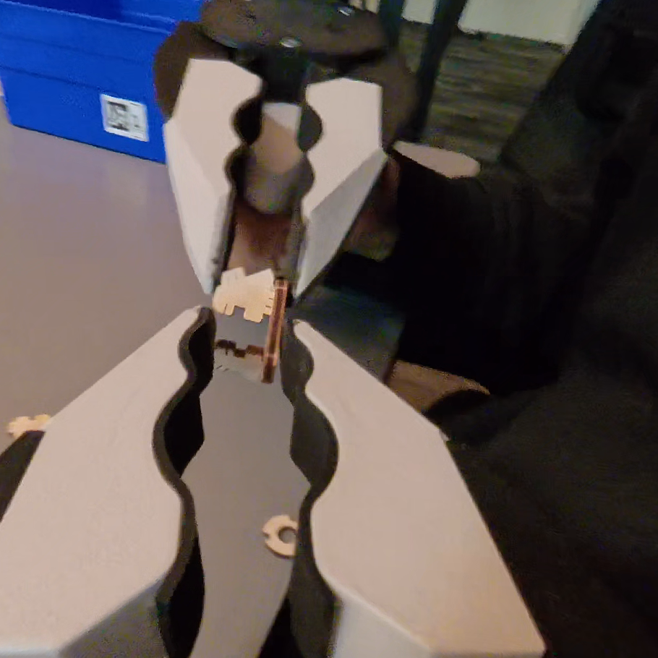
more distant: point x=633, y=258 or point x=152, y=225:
point x=152, y=225
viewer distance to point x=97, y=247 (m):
0.364
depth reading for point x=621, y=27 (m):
2.008
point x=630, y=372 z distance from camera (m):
0.226
